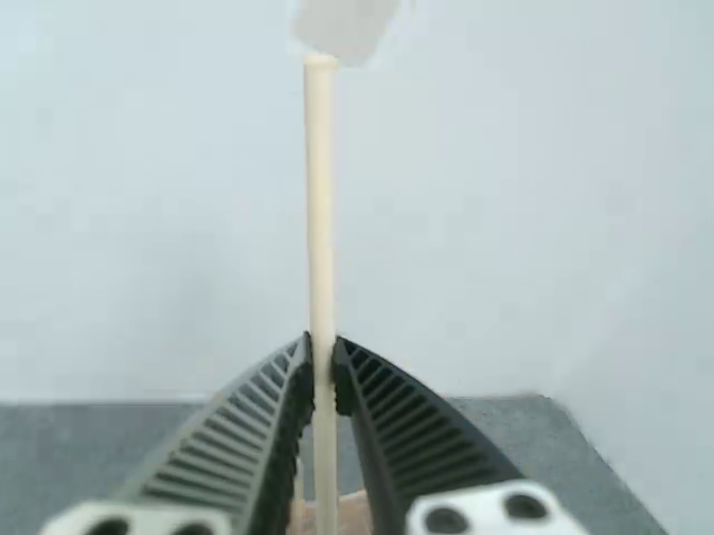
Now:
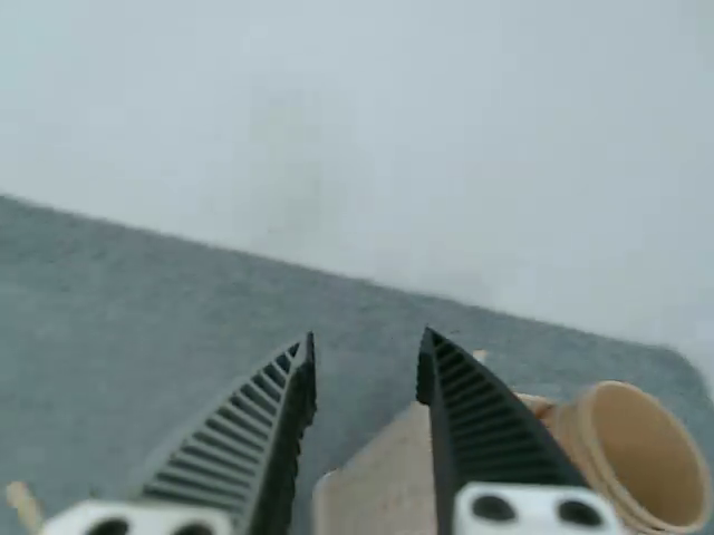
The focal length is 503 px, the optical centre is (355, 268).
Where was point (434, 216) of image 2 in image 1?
[274, 318]
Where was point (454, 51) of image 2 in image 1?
[246, 162]
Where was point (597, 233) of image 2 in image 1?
[433, 303]
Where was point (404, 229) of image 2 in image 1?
[247, 337]
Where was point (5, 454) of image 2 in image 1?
out of view
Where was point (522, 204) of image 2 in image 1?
[357, 290]
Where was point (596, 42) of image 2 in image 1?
[374, 139]
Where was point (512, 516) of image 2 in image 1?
on the gripper
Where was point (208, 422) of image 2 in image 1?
on the gripper
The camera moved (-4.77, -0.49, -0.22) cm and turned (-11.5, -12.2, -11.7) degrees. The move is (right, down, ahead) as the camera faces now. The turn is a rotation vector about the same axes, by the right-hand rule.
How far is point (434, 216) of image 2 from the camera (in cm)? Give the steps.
In image 1: (274, 318)
Lens distortion: small
Corrected for the turn = (274, 318) rotated by (11.5, 12.2, 11.7) degrees = (383, 211)
Shift in x = 383 - 434 = -51 px
Pixels from centre = 383 - 355 = 28 px
Depth = (focal length · move right - pixels from centre · move ahead) / shift = (503 · (-4.77) - 28 · (-0.22)) / (-51) = (-2399.31 - (-6.16)) / (-51) = -2393.15 / (-51) = 46.9 cm
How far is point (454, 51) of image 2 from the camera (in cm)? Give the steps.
In image 1: (246, 162)
Lens distortion: small
Corrected for the turn = (246, 162) rotated by (11.5, 12.2, 11.7) degrees = (386, 44)
Shift in x = 386 - 454 = -68 px
Pixels from centre = 386 - 355 = 31 px
Depth = (focal length · move right - pixels from centre · move ahead) / shift = (503 · (-4.77) - 31 · (-0.22)) / (-68) = (-2399.31 - (-6.82)) / (-68) = -2392.49 / (-68) = 35.2 cm
